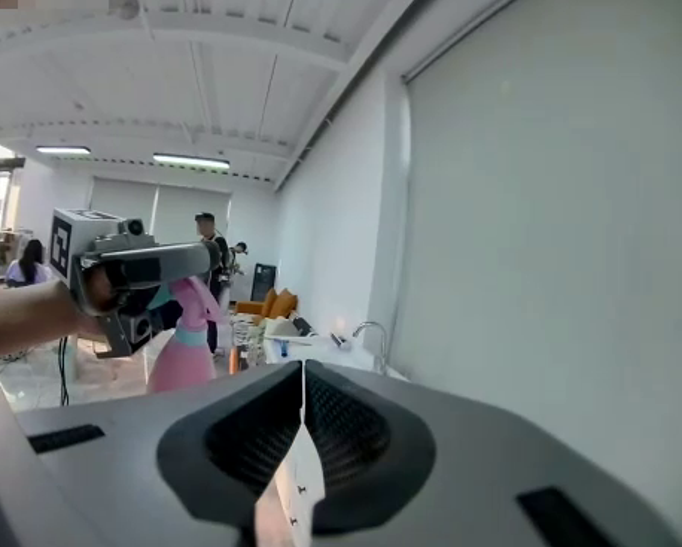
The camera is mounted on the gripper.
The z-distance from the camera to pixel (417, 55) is 1.0 m.
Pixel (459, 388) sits 0.8 m from the camera.
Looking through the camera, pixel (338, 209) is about 1.6 m away.
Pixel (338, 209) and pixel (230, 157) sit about 2.6 m from each other.
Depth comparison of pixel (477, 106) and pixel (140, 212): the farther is pixel (140, 212).
